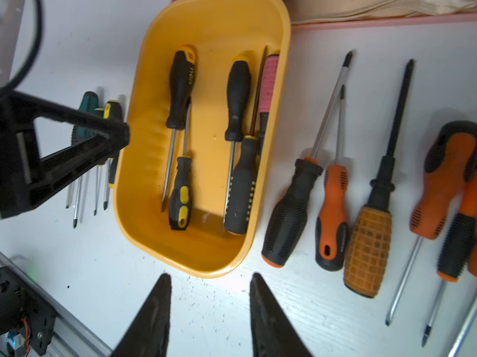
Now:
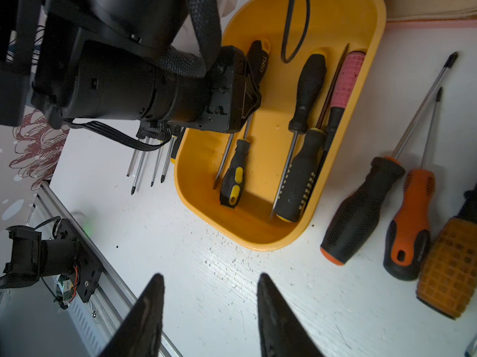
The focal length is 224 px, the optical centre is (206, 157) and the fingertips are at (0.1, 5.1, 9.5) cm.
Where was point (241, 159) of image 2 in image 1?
[184, 177]
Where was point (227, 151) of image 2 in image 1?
[169, 170]
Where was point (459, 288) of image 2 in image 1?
[373, 271]
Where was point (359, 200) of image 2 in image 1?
[287, 204]
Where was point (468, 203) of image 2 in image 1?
[373, 191]
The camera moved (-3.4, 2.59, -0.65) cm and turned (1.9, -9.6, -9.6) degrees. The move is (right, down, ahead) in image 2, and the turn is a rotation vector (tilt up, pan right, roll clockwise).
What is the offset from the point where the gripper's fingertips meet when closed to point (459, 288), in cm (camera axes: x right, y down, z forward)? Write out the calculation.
Same point in image 1: (373, 271)
Lens distortion: small
Corrected for the turn = (373, 271) rotated by (-1.9, 9.6, 9.6) degrees = (417, 334)
Shift in y = 334 − 288 = 46 px
Pixels from centre = 334 − 157 = 177 px
Depth = (focal length × move down − pixels from centre × move ahead) ÷ shift = (224 × 2.59 − 177 × (-0.65)) ÷ 46 = (580.16 − (-115.05)) ÷ 46 = 695.21 ÷ 46 = 15.1 cm
Right of the camera ≈ 17.1 cm
Down from the camera ≈ 8.3 cm
From the fingertips = (right, down, depth) − fingertips = (17.1, 8.3, 15.1) − (0.1, 5.1, 9.5) = (17.0, 3.2, 5.6) cm
Between the fingers? no
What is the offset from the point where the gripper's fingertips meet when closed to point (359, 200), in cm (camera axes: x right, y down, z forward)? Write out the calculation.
Same point in image 1: (287, 204)
Lens distortion: small
Corrected for the turn = (287, 204) rotated by (-1.9, 9.6, 9.6) degrees = (323, 233)
Shift in x = 323 − 359 = -36 px
Pixels from centre = 323 − 206 = 117 px
Depth = (focal length × move right − pixels from centre × move ahead) ÷ shift = (224 × (-3.4) − 117 × (-0.65)) ÷ (-36) = (-761.6 − (-76.05)) ÷ (-36) = -685.55 ÷ (-36) = 19.0 cm
Right of the camera ≈ 13.0 cm
Down from the camera ≈ 3.5 cm
From the fingertips = (right, down, depth) − fingertips = (13.0, 3.5, 19.0) − (0.1, 5.1, 9.5) = (12.9, -1.6, 9.5) cm
Between the fingers? no
